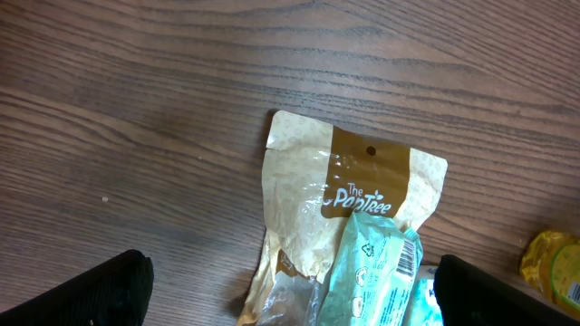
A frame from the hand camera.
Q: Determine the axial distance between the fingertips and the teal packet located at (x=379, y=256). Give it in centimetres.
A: 8.2 centimetres
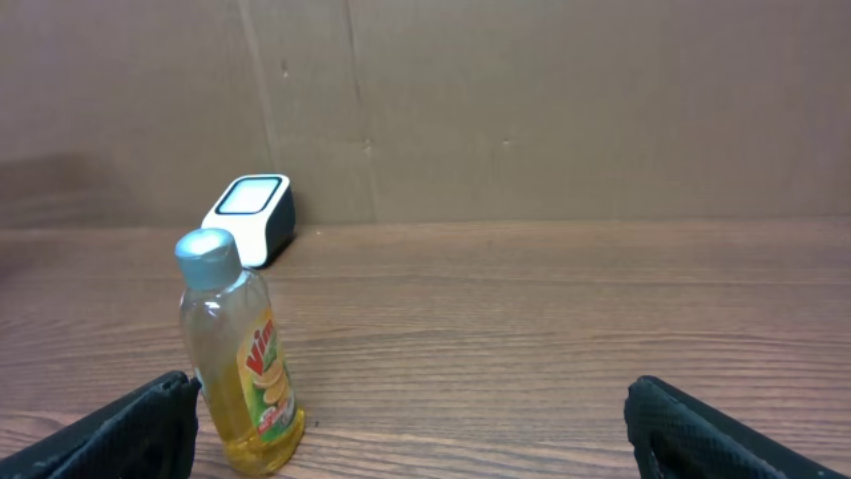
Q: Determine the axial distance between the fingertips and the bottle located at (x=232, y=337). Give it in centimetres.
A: 12.9 centimetres
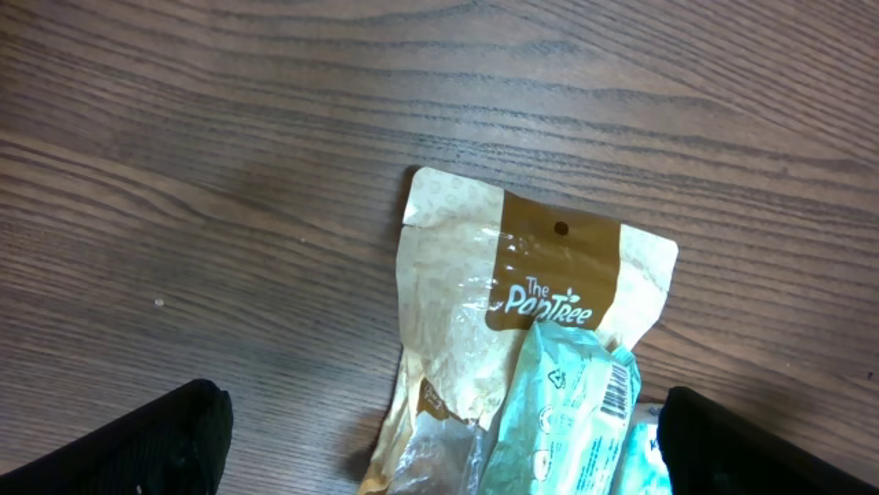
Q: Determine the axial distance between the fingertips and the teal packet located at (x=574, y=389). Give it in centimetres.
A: 8.2 centimetres
